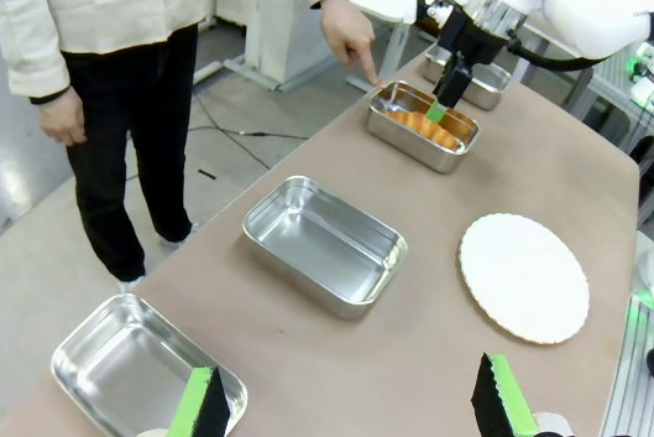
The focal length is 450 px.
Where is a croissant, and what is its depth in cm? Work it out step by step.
Location: (413, 120)
Endpoints: (398, 111), (458, 144)
Apparent size = √((458 − 398)² + (144 − 111)²) = 68 px
Physical size ≈ 11.6 cm
Depth = focal length × physical size / apparent size = 450 × 11.6 / 68 = 76.8 cm
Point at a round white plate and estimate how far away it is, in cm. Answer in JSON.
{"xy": [523, 275], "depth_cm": 61.4}
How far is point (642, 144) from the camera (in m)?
1.829
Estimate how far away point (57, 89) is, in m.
0.623
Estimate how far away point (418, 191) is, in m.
0.686
